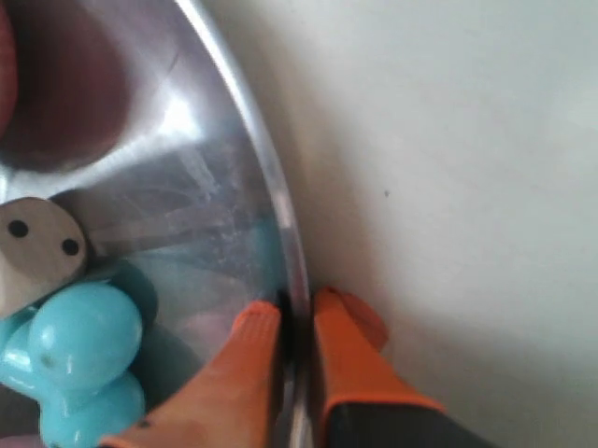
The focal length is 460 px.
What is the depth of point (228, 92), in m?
0.106
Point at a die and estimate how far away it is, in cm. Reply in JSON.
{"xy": [37, 246], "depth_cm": 12.6}
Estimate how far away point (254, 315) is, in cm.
10.0
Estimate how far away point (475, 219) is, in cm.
9.7
